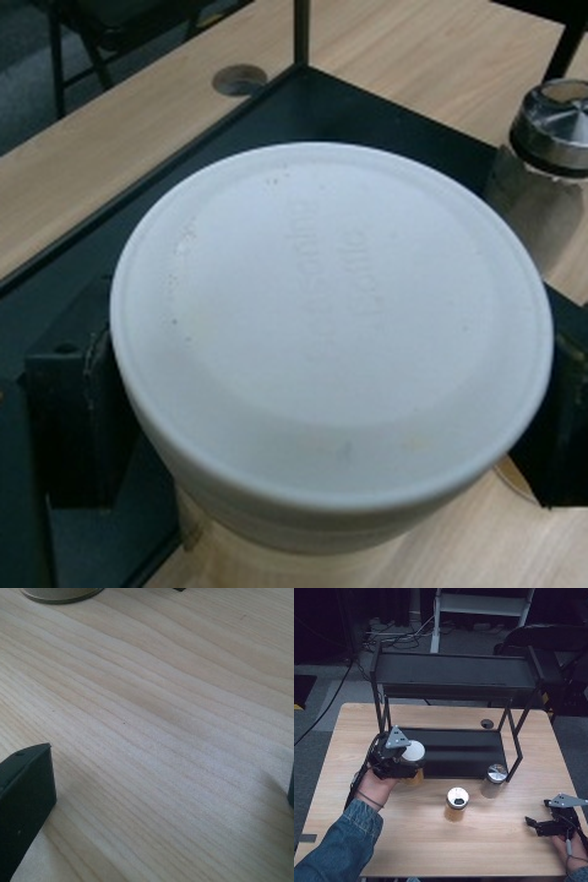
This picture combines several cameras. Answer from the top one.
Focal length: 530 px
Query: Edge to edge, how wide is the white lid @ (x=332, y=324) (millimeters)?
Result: 65 millimeters.
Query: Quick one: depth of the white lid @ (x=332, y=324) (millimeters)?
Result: 78 millimeters.
